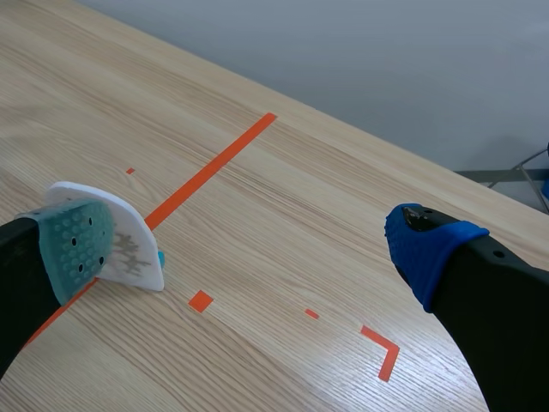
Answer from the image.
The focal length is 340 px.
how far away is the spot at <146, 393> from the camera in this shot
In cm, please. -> It's roughly 30.4 centimetres from the lens.
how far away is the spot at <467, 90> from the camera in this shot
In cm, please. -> It's roughly 111.0 centimetres from the lens.
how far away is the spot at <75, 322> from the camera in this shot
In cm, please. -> It's roughly 33.4 centimetres from the lens.
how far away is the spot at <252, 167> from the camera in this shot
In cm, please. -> It's roughly 49.2 centimetres from the lens.
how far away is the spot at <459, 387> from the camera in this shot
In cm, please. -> It's roughly 34.0 centimetres from the lens.
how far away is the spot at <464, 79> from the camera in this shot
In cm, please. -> It's roughly 107.6 centimetres from the lens.
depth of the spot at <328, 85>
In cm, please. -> Depth: 111.1 centimetres.
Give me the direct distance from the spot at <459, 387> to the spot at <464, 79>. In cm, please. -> Around 103.3 centimetres.
